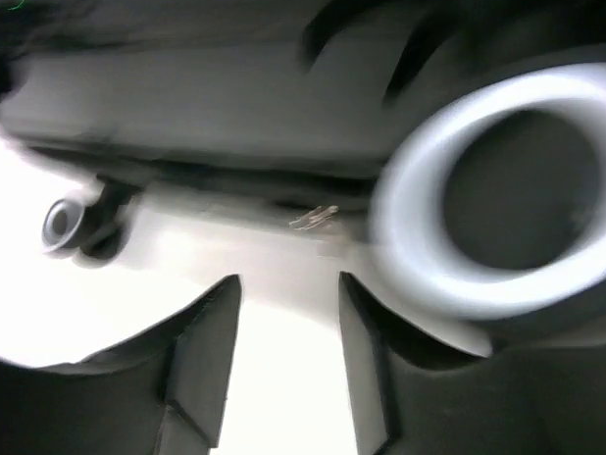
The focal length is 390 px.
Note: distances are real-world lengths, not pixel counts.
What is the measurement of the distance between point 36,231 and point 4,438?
0.44 metres

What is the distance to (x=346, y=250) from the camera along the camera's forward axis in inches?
11.66

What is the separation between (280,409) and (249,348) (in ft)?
0.16

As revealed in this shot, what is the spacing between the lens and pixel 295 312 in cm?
29.0

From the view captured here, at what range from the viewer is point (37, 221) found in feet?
1.33

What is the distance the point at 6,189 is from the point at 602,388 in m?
0.55

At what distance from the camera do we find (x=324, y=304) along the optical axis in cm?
28.6

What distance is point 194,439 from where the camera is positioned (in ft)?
0.29

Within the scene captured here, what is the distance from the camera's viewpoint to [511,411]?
3.4 centimetres

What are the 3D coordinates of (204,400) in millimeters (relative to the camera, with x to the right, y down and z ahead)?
(-25, 43, 96)

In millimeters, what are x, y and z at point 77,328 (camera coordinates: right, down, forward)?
(-201, 90, 340)

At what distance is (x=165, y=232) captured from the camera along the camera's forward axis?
35.3 cm

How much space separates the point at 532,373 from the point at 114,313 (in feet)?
1.18

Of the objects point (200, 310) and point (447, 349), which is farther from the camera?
point (200, 310)

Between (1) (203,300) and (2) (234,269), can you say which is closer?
(1) (203,300)

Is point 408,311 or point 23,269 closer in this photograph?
point 408,311

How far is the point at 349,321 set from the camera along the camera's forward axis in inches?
4.87

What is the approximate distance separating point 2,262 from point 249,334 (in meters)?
0.29

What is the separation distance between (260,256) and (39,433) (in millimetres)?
274

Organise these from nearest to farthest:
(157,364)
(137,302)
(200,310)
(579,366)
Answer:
(579,366), (157,364), (200,310), (137,302)

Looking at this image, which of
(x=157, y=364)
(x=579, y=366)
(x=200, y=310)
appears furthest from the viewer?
(x=200, y=310)

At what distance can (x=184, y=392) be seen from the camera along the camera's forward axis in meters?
0.08

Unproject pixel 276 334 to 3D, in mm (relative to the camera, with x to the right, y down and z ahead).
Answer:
(-21, 80, 288)
